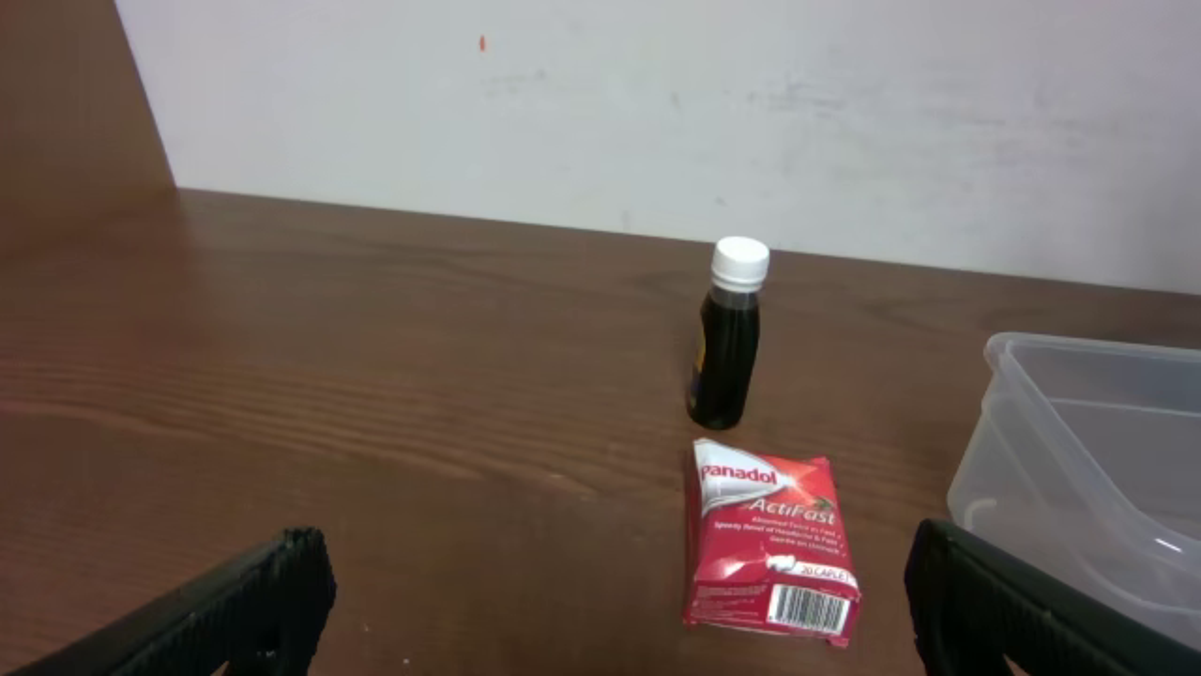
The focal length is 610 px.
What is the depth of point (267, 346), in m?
0.42
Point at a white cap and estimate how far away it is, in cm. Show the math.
Location: (740, 254)
Edge pixels: (714, 259), (766, 269)
Size in pixels = sqrt((766 - 714)**2 + (269 - 259)**2) = 53 px
Actual size ~ 2.7 cm
Distance from the camera = focal length * actual size / size in pixels = 610 * 2.7 / 53 = 31.1 cm
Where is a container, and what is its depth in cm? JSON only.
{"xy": [1078, 479], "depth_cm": 22.2}
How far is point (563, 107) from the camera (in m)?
0.55
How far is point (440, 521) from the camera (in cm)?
30.4
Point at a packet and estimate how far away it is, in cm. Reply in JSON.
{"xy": [774, 583], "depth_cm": 24.9}
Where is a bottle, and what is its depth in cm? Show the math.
Location: (727, 344)
Edge pixels: (701, 329), (757, 337)
Size in pixels = sqrt((757 - 701)**2 + (337 - 329)**2) = 57 px
Actual size ~ 3.1 cm
Distance from the camera = focal length * actual size / size in pixels = 610 * 3.1 / 57 = 33.2 cm
